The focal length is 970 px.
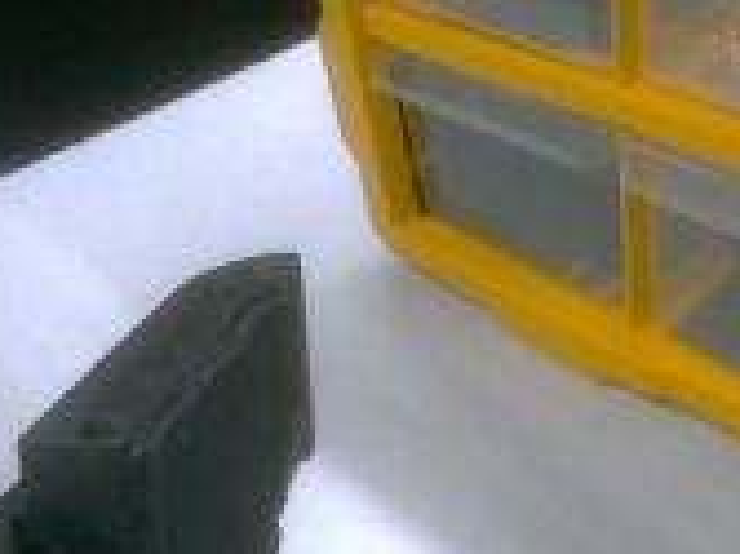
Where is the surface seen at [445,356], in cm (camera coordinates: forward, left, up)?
(37.3, -3.0, -3.1)

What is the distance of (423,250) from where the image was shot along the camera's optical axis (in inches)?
15.63

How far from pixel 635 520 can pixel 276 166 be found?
0.285 meters

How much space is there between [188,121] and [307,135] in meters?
0.078

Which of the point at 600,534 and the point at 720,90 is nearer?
the point at 720,90

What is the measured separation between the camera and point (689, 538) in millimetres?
286

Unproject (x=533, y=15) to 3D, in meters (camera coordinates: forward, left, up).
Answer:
(0.295, -0.051, 0.082)

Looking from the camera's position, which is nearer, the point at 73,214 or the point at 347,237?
the point at 347,237

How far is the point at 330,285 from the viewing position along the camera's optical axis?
16.69 inches

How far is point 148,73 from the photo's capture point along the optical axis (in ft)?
1.931

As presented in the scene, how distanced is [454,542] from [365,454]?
0.051m

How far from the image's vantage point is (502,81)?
0.313 m

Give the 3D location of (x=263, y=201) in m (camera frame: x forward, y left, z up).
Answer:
(0.487, 0.049, 0.037)

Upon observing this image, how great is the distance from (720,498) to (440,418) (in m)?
0.102

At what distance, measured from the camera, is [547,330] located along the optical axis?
0.350 m

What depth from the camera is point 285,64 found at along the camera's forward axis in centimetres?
61.0

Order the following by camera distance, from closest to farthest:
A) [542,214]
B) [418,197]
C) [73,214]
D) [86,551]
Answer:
[86,551], [542,214], [418,197], [73,214]

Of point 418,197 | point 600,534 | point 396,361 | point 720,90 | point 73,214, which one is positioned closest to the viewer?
point 720,90

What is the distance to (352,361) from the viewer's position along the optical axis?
38.3 cm

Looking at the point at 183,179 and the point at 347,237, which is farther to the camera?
the point at 183,179

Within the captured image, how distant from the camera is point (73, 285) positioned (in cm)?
45.9

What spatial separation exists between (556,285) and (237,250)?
0.537 ft

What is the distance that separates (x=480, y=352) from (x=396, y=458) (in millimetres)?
57
